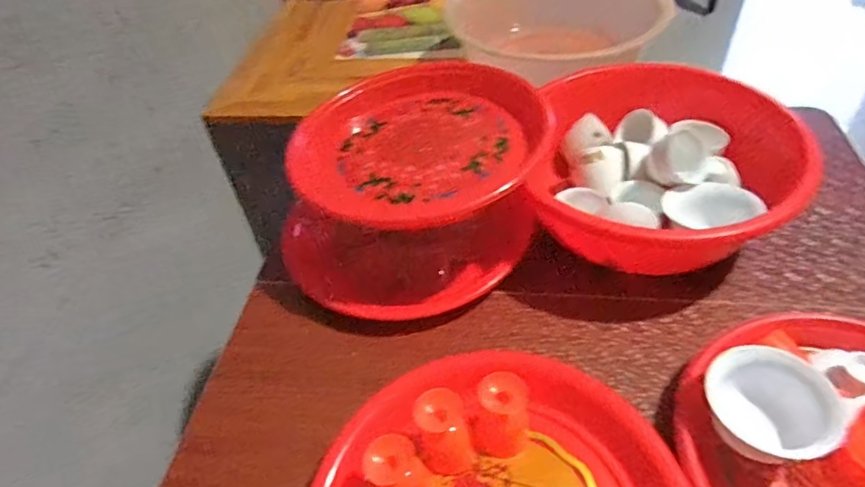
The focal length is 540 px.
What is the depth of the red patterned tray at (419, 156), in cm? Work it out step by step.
Edges: (291, 188), (547, 104)
True span ≈ 27.9 cm
Span in pixels = √((547 − 291)² + (188 − 104)²) = 269 px
Distance from the camera = focal length × true span / span in pixels = 540 × 27.9 / 269 = 56.0 cm
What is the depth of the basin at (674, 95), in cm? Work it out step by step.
Edges: (527, 178), (823, 176)
True span ≈ 30.5 cm
Span in pixels = √((823 − 527)² + (178 − 176)²) = 296 px
Distance from the camera = focal length × true span / span in pixels = 540 × 30.5 / 296 = 55.6 cm
